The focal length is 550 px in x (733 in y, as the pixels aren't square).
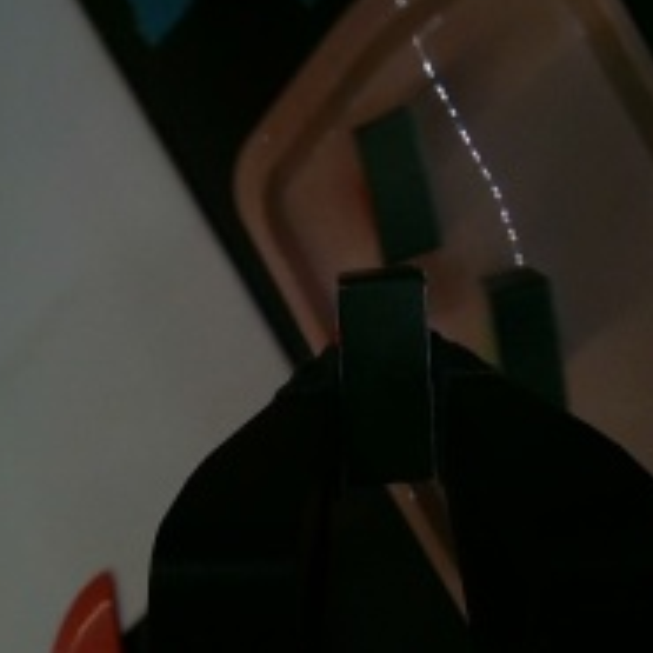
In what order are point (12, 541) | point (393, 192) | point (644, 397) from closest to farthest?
point (393, 192) → point (644, 397) → point (12, 541)

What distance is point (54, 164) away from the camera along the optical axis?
0.226m

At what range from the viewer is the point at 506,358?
175mm

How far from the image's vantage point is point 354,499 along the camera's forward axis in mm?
223

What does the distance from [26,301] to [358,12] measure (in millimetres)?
159

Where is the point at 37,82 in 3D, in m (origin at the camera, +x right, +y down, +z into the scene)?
(-0.116, -0.073, 0.224)

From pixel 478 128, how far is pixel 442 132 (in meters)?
0.013

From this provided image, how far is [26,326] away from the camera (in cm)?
23.3

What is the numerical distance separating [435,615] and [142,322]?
0.485ft

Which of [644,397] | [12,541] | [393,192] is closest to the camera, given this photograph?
[393,192]

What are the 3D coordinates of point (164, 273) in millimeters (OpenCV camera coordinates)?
(-65, -16, 224)

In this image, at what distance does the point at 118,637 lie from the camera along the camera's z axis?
23.8 centimetres

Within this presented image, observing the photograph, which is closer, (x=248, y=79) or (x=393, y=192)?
(x=393, y=192)

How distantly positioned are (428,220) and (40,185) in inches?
6.25

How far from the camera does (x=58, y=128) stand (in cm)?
22.5

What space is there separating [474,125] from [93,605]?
214 millimetres

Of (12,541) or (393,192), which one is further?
(12,541)

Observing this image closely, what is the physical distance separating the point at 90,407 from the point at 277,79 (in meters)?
0.126

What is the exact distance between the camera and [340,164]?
0.212m

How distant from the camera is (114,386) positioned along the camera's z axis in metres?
0.231

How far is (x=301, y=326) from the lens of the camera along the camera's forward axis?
212 millimetres

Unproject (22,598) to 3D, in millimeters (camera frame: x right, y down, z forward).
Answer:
(-129, 86, 243)

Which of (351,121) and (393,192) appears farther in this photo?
(351,121)
